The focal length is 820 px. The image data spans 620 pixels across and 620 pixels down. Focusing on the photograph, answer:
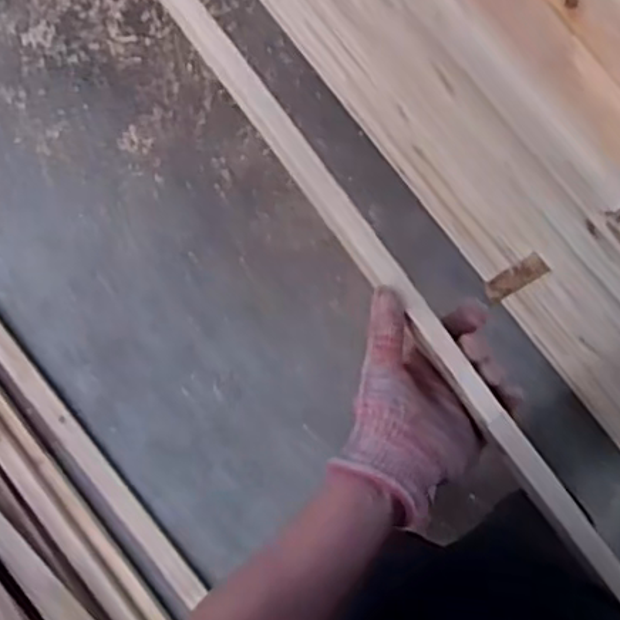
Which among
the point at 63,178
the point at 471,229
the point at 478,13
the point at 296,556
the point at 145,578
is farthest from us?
the point at 63,178

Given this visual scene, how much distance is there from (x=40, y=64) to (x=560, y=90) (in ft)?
4.14

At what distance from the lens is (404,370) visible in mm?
561

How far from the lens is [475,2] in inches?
25.60

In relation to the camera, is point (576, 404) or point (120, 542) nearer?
point (576, 404)

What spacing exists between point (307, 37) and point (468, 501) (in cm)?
78.1

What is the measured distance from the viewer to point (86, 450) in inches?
58.34

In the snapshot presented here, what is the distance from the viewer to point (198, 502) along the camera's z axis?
144.9 centimetres

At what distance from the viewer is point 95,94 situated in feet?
5.24

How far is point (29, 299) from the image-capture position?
154.3 centimetres

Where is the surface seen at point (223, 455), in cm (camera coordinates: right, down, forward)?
(-15.3, 26.0, 146.3)

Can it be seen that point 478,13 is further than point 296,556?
Yes

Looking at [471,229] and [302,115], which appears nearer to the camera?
[471,229]

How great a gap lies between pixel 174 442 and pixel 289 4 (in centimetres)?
75.9

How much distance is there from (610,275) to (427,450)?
324 mm

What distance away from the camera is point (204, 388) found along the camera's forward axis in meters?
1.48

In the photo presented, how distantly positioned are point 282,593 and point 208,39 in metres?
0.39

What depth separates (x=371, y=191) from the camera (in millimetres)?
1434

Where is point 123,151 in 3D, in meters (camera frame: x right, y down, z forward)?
(-0.343, -0.291, 1.556)

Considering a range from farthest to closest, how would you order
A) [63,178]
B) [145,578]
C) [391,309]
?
[63,178]
[145,578]
[391,309]

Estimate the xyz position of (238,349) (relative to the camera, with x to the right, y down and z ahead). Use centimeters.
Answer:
(-12.8, 7.1, 147.8)

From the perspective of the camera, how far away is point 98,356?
151.0 cm

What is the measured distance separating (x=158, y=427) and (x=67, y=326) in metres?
0.25
